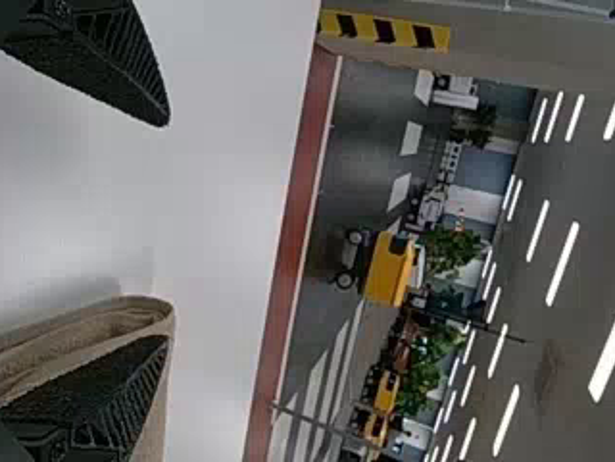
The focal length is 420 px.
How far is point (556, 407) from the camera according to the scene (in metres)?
4.585

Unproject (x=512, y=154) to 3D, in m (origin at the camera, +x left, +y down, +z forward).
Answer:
(-6.787, -2.518, 13.301)

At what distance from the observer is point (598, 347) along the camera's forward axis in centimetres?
392.2

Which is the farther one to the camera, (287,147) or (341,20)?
(341,20)

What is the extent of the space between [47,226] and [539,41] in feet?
6.561

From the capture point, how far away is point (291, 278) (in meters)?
3.453

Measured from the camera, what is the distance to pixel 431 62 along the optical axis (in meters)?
2.263

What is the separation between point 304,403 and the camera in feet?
15.659

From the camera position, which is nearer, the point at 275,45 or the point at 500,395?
the point at 275,45

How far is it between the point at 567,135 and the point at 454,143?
6505mm

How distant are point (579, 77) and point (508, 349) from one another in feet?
22.821

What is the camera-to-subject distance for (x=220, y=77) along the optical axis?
1.200ft

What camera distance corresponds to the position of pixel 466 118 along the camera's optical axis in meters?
13.524

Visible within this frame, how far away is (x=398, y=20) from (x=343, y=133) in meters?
1.819

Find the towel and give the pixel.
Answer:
(133, 312)

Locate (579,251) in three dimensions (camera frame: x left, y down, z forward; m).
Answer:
(-3.594, 0.267, 5.235)

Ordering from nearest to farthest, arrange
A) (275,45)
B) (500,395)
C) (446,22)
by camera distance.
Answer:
(275,45) → (446,22) → (500,395)

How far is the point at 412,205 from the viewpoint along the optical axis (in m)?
9.390
